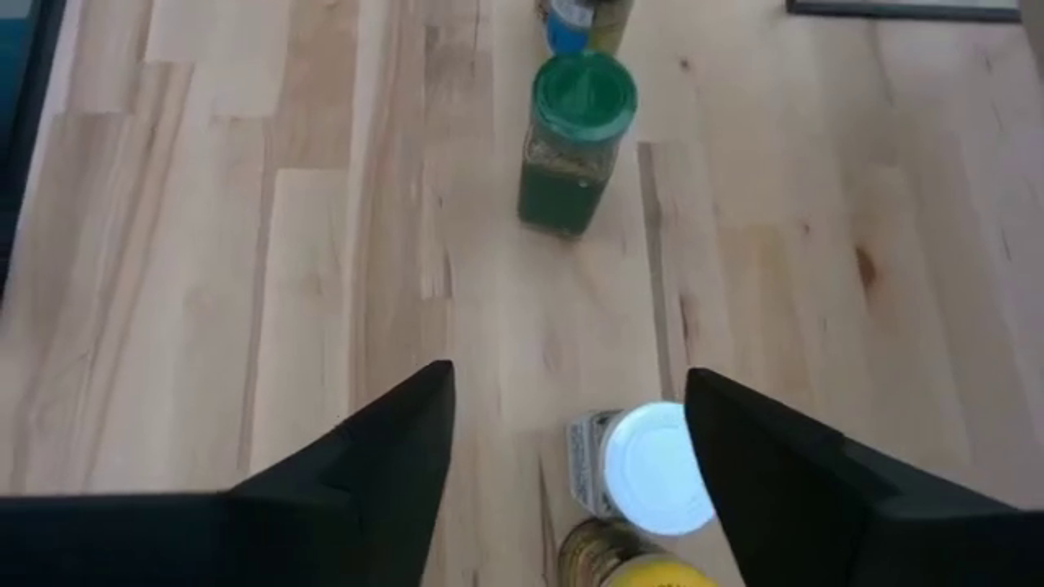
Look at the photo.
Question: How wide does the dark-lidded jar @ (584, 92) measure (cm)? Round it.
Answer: Around 4 centimeters.

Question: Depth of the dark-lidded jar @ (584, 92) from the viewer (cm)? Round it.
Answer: Around 22 centimeters.

